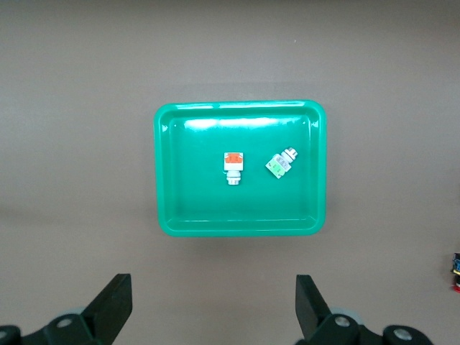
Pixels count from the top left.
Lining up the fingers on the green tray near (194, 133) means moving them 3 inches to the left and 4 inches up.
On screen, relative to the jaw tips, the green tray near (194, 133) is higher.
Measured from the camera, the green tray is 22 inches away.
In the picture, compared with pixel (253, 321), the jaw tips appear higher.
